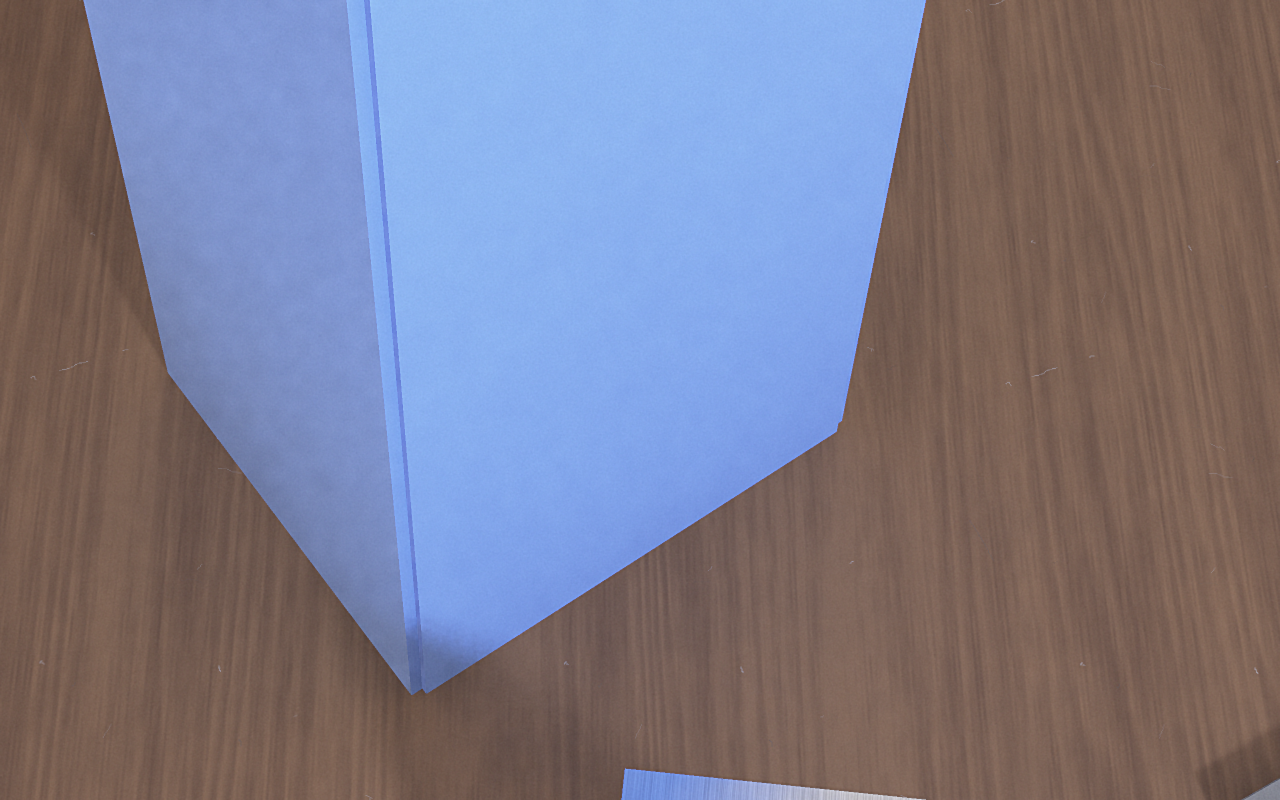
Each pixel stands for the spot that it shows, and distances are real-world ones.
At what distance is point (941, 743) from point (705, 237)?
0.305 metres

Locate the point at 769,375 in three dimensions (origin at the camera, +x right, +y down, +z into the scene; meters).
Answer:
(0.061, -0.011, 1.197)

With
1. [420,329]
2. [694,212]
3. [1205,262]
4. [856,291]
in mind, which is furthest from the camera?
[1205,262]

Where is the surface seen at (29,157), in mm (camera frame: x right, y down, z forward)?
(-329, -131, 1376)

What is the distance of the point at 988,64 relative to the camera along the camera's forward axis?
143.4cm

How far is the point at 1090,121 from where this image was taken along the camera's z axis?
1.415m

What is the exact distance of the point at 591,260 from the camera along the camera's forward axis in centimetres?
100.5

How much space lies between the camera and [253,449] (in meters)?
1.231

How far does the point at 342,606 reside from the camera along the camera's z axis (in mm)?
1241

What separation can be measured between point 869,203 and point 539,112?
10.46 inches

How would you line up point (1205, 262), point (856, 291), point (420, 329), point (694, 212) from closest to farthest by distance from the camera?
point (420, 329) < point (694, 212) < point (856, 291) < point (1205, 262)

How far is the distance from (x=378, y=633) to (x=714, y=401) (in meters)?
0.195

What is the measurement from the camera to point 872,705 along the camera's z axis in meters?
1.224

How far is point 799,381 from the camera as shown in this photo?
1.225 metres

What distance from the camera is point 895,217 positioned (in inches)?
54.17

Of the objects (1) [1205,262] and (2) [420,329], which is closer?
(2) [420,329]

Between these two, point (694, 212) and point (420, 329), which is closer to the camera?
point (420, 329)

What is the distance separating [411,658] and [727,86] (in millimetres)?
351

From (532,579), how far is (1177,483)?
1.115 feet

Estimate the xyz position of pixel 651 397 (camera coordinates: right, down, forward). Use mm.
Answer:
(5, -1, 1133)

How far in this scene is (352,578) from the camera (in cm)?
119.5

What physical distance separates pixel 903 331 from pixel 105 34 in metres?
0.469

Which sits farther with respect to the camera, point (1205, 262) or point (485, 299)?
point (1205, 262)
